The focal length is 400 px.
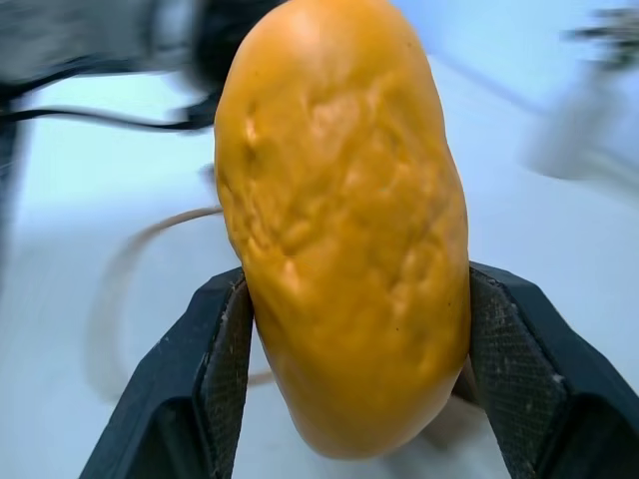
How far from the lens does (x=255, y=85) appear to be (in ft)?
0.24

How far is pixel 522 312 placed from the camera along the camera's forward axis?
0.228 ft

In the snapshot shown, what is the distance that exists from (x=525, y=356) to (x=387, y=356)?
0.076ft

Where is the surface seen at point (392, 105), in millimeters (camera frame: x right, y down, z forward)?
(14, -24, 71)

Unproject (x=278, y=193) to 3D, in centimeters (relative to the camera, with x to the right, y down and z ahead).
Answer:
(-0.7, -0.9, 7.2)

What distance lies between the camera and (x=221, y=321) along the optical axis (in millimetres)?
71

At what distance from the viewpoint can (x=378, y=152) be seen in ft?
0.23

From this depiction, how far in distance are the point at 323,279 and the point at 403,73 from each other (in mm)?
41

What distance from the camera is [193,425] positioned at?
6.1 cm

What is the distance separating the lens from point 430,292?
75 mm

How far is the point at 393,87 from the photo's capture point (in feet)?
0.23

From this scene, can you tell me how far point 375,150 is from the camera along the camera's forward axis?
0.228 feet

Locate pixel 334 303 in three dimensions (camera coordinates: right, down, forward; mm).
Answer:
(4, 11, 70)

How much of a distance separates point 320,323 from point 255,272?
1.7 cm

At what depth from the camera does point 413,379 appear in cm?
7.5

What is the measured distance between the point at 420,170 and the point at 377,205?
0.47 inches
